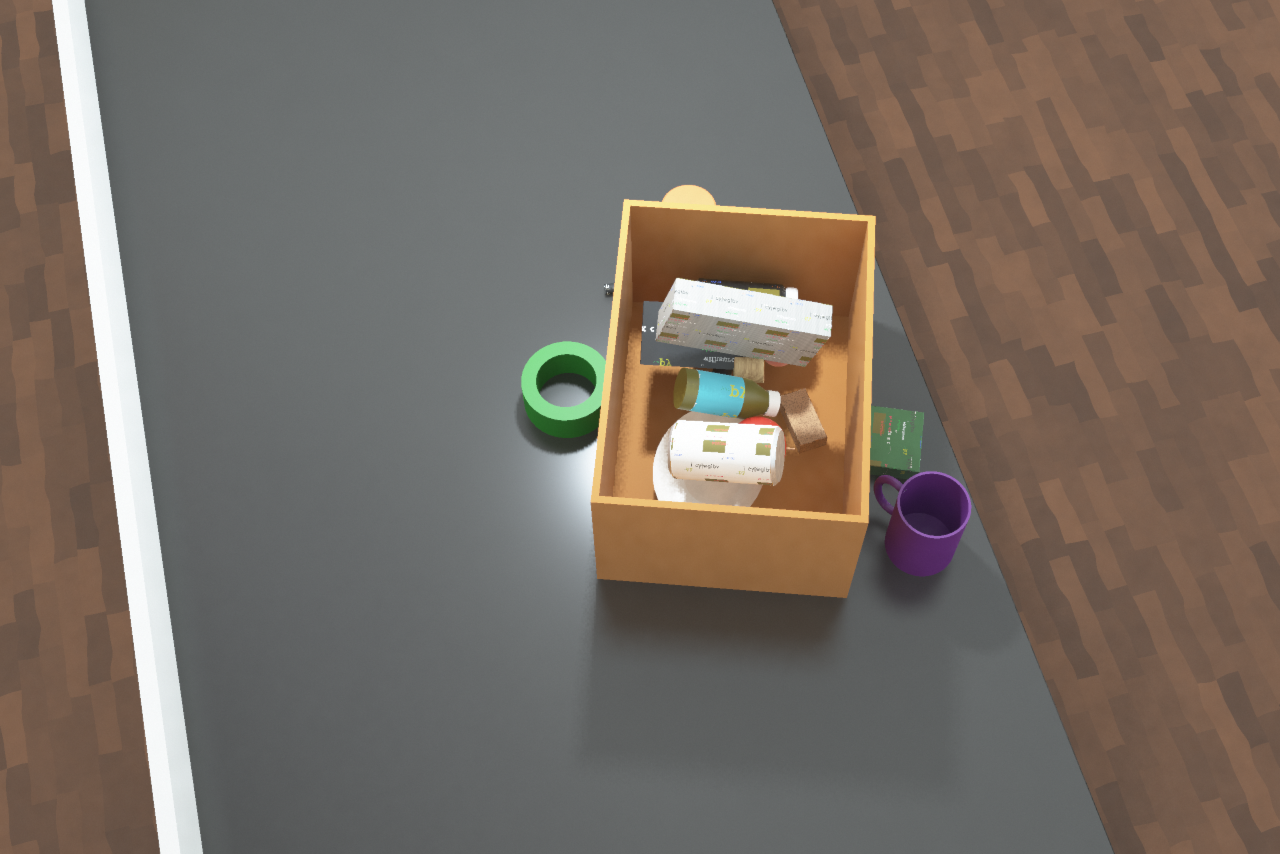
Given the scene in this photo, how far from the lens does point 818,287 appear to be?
6.654 feet

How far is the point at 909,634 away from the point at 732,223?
533 mm

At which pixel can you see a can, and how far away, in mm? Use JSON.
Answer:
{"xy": [726, 452], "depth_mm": 1754}

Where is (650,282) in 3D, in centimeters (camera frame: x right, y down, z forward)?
(1.4, -18.6, 205.2)

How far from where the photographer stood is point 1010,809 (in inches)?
70.42

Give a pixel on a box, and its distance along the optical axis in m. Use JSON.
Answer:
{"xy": [802, 421], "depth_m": 1.988}

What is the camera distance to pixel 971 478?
272.2 centimetres

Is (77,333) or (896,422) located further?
(77,333)

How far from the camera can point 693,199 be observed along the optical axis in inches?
80.66

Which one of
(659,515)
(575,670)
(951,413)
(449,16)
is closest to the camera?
(659,515)

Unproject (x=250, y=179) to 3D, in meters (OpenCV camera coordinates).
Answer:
(-0.537, -0.341, 2.198)

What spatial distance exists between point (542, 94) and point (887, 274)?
35.43 inches

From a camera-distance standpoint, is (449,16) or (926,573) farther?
(449,16)

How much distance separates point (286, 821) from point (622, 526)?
0.503 metres

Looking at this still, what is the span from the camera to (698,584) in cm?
191.0

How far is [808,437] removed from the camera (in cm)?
197.8

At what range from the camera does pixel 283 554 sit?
1.940 meters

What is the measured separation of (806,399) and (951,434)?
829 mm

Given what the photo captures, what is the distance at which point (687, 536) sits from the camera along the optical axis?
1785 millimetres
